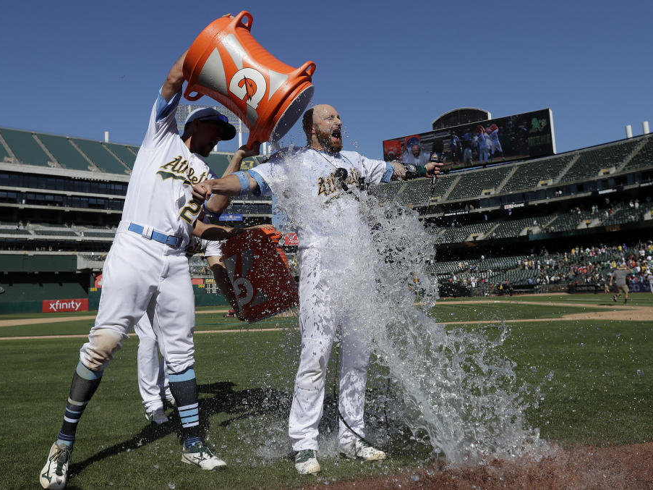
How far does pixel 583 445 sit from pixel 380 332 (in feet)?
4.35

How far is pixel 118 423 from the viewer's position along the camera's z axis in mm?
3829

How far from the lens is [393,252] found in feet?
10.4

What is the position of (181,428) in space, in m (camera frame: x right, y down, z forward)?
(-1.13, 1.43, 3.72)

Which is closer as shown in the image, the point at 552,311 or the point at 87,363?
the point at 87,363

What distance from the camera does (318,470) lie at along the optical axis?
2621 millimetres

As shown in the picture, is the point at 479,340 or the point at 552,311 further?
the point at 552,311

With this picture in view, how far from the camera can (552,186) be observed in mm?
40622

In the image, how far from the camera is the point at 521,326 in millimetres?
10980

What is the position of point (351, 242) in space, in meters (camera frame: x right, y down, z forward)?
(0.15, -0.02, 2.93)

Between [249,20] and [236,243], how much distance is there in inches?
58.3

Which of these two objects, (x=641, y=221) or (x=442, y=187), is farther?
(x=442, y=187)

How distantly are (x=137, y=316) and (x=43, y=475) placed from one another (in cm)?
92

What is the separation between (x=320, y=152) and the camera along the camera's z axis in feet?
10.2

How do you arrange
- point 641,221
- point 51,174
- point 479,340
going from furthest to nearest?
1. point 51,174
2. point 641,221
3. point 479,340

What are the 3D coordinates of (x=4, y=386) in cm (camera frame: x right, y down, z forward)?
(-376, 165, 555)

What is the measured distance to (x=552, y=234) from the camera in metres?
37.9

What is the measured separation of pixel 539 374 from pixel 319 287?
3.37 meters

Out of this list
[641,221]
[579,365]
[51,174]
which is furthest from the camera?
[51,174]

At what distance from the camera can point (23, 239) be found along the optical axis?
40.2 m

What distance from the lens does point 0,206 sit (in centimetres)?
4055

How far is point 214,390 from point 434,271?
1397 inches

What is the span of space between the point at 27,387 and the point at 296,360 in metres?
3.74
